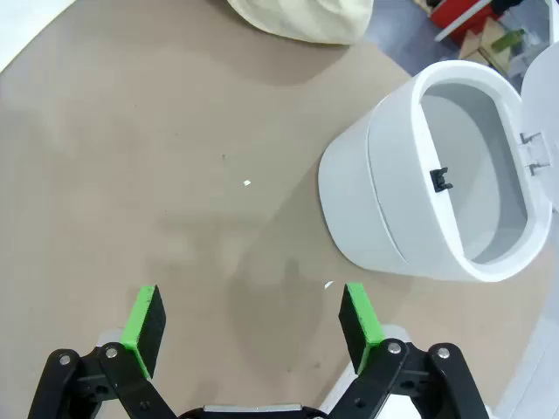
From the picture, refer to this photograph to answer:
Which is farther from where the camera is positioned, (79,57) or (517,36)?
(517,36)

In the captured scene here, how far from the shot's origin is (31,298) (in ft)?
0.649

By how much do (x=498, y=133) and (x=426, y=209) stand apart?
117mm

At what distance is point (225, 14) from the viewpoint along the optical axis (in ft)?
0.853

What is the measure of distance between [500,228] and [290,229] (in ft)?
0.564

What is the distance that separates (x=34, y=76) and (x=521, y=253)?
1.379 feet

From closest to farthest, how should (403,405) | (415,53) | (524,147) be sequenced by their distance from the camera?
(524,147) → (403,405) → (415,53)

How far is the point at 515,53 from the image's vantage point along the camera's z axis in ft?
3.576

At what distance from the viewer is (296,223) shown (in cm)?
25.8

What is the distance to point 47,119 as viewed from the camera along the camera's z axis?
0.213m

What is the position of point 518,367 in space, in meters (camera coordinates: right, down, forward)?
(0.335, 0.213, 0.317)

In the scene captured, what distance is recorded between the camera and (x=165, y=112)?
0.786 ft

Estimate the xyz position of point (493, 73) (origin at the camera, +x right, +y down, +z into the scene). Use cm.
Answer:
(14.5, -9.7, 16.6)

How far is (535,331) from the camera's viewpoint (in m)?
0.332

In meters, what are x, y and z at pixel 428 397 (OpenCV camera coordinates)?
(0.050, 0.061, 0.087)

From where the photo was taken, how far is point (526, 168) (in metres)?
0.179

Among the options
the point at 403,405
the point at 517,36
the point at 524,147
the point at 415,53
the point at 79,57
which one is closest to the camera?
the point at 524,147

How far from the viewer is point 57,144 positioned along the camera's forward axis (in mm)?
214

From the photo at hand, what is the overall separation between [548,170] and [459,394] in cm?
18.7

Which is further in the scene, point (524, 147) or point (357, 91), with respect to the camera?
point (357, 91)

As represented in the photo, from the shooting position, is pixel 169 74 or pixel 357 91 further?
pixel 357 91

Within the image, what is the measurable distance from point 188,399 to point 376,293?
186 mm

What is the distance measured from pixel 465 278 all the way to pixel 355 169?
0.099 meters
